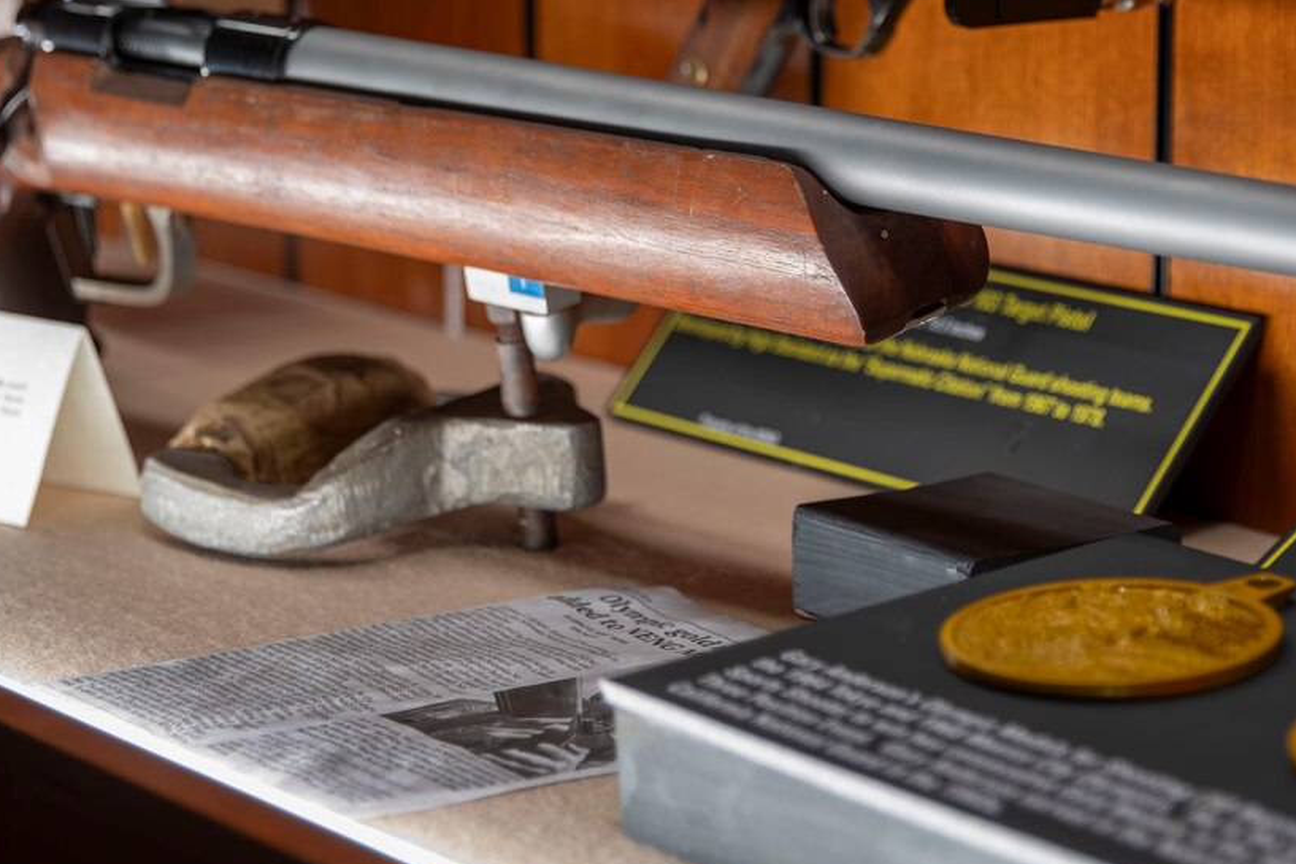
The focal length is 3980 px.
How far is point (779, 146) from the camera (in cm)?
132.2
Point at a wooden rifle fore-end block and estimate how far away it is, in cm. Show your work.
Location: (503, 195)
Opposite edges: (34, 118), (982, 279)
Apparent size = sqrt((982 - 34)**2 + (279 - 118)**2) = 962 px
True size ~ 33.7 cm
Distance from the camera = focal length * true size / apparent size = 3980 * 33.7 / 962 = 139.4 cm
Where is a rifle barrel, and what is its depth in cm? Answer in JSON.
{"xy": [1133, 205], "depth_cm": 121.4}
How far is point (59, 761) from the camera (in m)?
1.278
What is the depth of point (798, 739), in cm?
112.5
